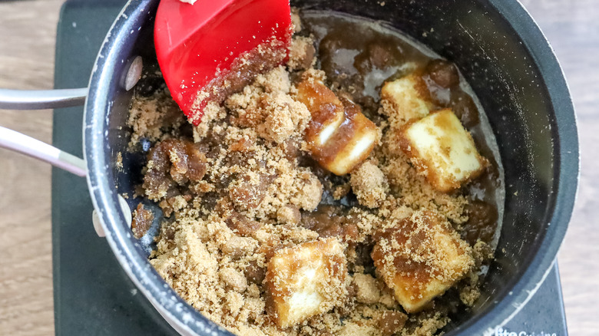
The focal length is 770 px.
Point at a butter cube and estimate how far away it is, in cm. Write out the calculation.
Location: (421, 258)
Edges: (387, 284), (456, 232)
Size in pixels = √((456 - 387)² + (284 - 232)²) = 86 px
Real size ≈ 2.9 cm
Distance from the camera = focal length · real size / size in pixels = 770 · 2.9 / 86 = 26.0 cm
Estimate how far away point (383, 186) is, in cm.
27.3
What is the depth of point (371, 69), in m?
0.28
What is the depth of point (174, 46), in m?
0.24
